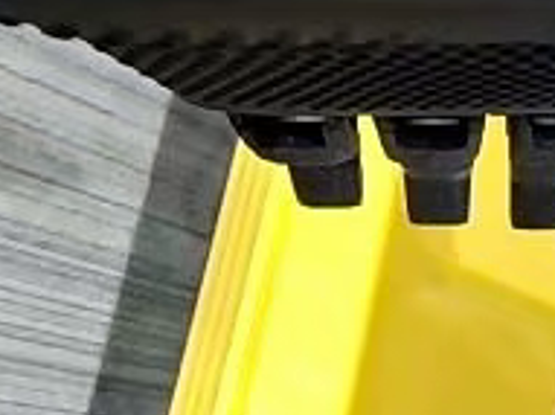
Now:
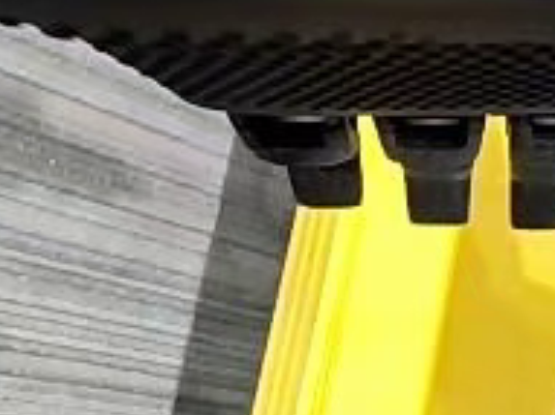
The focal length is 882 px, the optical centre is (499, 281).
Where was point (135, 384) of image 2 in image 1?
[55, 360]
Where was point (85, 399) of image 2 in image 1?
[3, 373]
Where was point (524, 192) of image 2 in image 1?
on the gripper
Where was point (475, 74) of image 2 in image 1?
on the gripper
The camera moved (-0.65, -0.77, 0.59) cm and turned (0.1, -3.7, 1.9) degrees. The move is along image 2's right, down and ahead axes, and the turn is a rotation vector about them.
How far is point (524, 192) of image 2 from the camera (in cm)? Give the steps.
Same point in image 1: it moves with the camera, so can't triangulate
Depth by eye ~ 20.3 cm
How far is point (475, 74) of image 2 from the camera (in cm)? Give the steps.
Same point in image 1: it moves with the camera, so can't triangulate
Depth by eye ~ 9.8 cm
